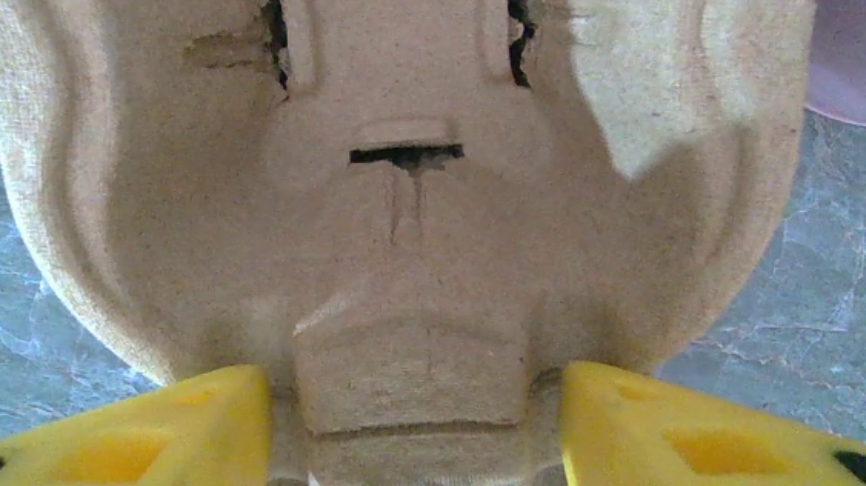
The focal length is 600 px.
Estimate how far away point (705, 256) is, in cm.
8.0
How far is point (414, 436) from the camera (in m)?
0.082
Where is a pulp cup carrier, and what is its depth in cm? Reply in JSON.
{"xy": [389, 108], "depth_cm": 11.5}
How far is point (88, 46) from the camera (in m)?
0.074
